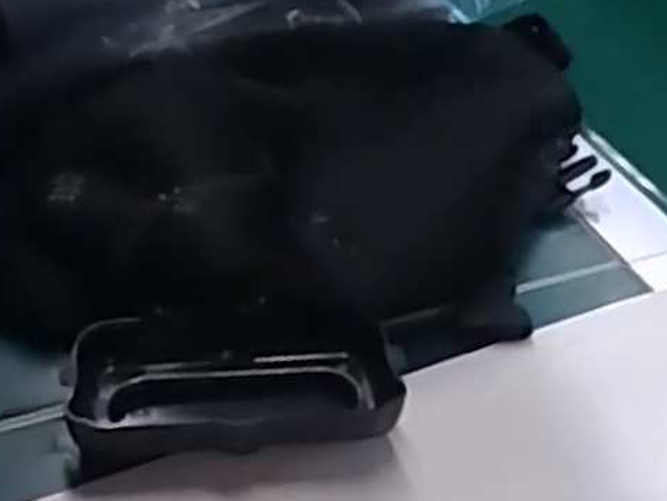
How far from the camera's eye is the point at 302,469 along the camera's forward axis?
345mm

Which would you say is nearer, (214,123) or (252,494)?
(252,494)

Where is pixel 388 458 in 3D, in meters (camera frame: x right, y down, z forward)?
(0.018, 0.070, 0.347)

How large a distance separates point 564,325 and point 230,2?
20.3 centimetres

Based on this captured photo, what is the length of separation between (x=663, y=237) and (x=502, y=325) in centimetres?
11.0

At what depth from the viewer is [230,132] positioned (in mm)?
446

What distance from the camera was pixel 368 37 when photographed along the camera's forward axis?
49.3cm

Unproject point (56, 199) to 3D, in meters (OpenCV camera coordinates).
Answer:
(-0.111, -0.021, 0.412)

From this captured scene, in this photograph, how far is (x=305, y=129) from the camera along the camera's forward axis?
451mm

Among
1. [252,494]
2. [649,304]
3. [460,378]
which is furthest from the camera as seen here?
[649,304]

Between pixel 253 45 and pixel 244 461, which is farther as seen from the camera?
pixel 253 45

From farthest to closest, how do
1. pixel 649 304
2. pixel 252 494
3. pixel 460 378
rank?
pixel 649 304, pixel 460 378, pixel 252 494

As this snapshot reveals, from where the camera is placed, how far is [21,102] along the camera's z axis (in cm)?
43.2

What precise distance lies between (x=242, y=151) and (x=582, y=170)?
0.16 m

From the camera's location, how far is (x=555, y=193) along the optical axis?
47.1 centimetres

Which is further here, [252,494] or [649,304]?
[649,304]

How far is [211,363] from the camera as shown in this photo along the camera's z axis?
1.221 ft

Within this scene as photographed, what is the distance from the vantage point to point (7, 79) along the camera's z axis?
42.9cm

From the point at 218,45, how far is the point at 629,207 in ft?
0.66

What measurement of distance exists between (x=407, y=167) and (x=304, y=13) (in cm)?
9.0

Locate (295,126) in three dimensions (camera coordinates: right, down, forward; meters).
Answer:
(-0.016, -0.054, 0.451)

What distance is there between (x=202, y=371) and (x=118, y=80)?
141mm

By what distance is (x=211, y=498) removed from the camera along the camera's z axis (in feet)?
1.12
